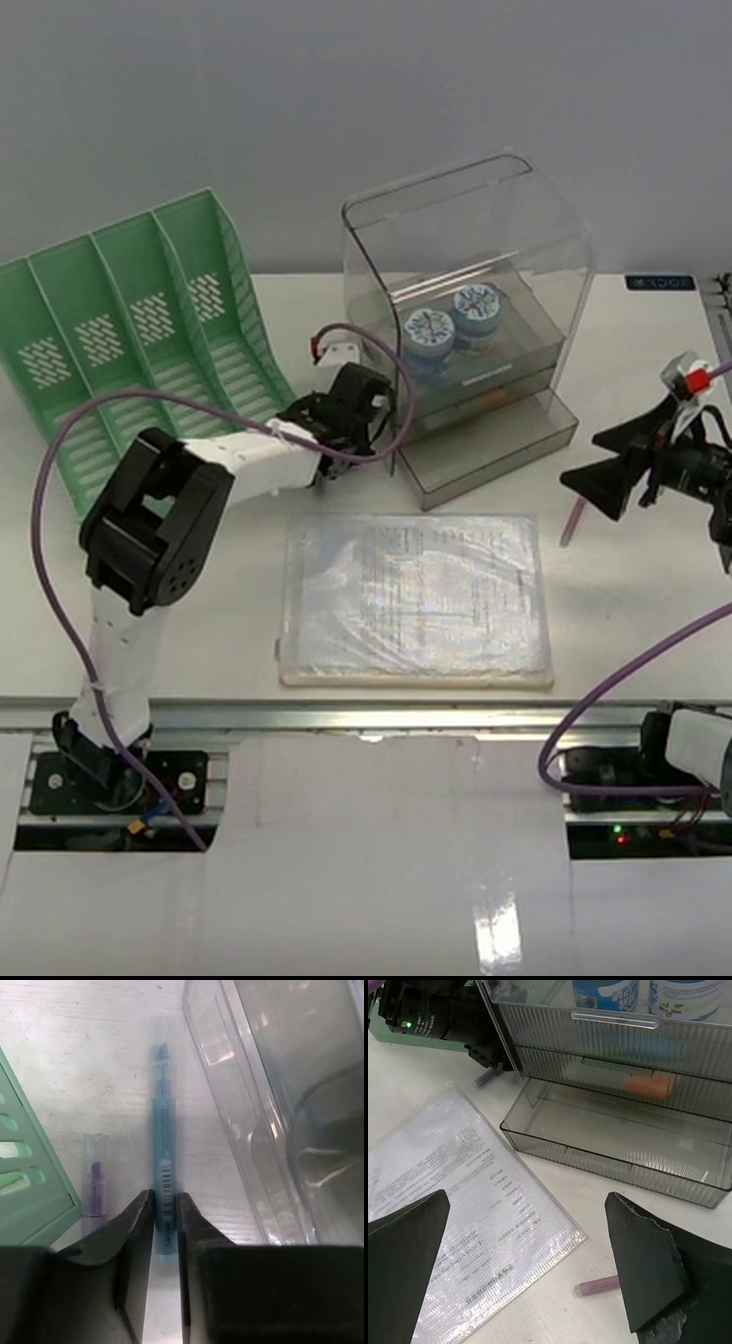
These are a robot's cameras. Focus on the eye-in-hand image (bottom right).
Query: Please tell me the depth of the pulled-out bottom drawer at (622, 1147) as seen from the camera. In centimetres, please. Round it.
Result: About 36 cm.
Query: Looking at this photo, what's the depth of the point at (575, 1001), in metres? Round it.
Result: About 0.29 m.
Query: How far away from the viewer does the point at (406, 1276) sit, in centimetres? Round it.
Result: About 10 cm.
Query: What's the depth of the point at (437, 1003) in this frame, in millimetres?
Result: About 292 mm.
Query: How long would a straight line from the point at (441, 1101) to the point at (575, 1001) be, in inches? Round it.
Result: About 10 in.
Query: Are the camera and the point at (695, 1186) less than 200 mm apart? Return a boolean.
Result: False
